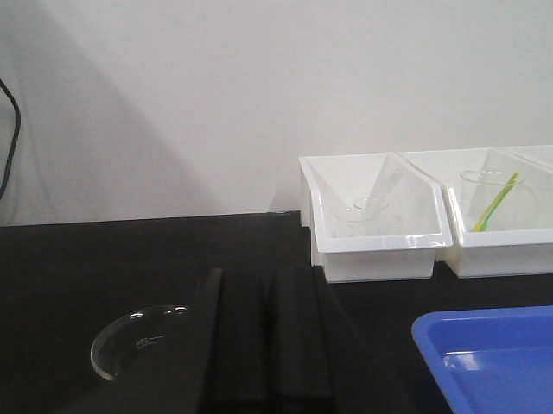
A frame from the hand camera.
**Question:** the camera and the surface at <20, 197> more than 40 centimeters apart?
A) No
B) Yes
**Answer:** B)

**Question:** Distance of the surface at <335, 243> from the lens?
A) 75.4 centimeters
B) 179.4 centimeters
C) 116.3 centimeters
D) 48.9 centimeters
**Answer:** D)

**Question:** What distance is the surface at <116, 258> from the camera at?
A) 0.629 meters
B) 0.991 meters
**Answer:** A)

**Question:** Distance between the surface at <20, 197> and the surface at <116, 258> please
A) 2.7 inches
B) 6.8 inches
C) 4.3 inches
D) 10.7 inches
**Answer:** D)

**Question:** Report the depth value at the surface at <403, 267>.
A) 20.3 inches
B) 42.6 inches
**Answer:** A)

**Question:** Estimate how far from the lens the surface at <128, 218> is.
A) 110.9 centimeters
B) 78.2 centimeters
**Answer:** B)

